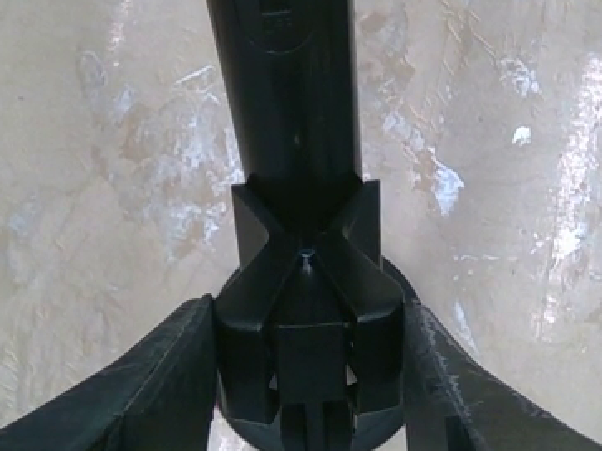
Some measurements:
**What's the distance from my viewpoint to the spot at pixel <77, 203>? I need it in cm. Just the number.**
36.3

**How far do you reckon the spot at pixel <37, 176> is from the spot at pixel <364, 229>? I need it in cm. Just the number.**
23.7

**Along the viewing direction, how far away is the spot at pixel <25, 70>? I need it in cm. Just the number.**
36.7

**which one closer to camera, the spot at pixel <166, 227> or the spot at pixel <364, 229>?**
spot at pixel <364, 229>

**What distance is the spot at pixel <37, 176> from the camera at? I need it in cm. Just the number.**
36.4

